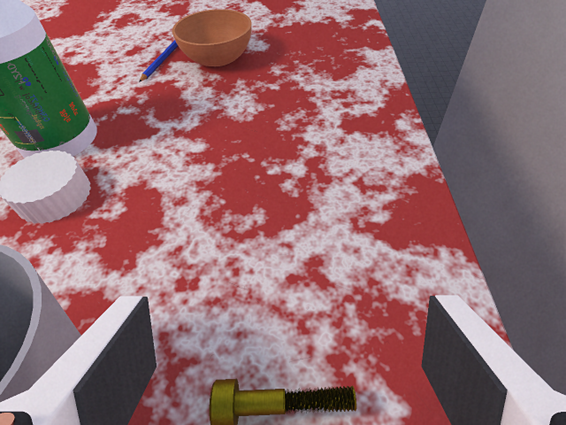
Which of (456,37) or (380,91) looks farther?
(456,37)

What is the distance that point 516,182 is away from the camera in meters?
0.602

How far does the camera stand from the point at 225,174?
0.999 ft

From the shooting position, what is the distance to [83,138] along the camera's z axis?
12.94 inches

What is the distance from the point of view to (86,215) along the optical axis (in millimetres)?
282

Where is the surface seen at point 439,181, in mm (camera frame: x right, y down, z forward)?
(125, -25, 290)

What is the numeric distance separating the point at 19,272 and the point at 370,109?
1.008 feet

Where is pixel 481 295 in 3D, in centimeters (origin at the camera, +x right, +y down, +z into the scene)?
(12.5, 5.2, 22.8)

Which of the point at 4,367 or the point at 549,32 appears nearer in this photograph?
the point at 4,367

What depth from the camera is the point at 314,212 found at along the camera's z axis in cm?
27.5

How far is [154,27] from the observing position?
0.489 meters

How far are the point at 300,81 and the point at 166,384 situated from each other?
315 millimetres

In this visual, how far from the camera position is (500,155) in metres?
0.648

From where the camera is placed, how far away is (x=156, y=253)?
0.257m

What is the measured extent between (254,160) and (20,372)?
0.737ft

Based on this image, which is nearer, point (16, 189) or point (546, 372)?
point (16, 189)

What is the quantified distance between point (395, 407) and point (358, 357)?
30mm
